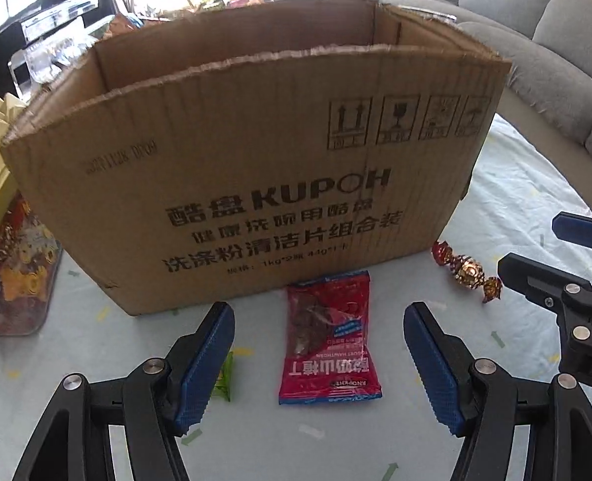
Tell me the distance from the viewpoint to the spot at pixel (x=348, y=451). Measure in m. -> 0.137 m.
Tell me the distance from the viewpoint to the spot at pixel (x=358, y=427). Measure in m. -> 0.145 m.
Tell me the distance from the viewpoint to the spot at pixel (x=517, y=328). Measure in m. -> 0.167 m.
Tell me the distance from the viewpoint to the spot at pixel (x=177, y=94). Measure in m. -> 0.083 m.
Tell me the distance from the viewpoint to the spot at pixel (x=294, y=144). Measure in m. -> 0.110 m.
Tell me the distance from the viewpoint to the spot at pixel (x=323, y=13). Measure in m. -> 0.182 m.
